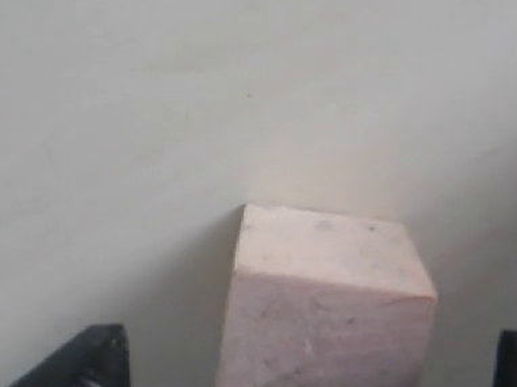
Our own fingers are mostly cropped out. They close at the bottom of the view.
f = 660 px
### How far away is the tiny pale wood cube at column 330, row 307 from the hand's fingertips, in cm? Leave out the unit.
1.3

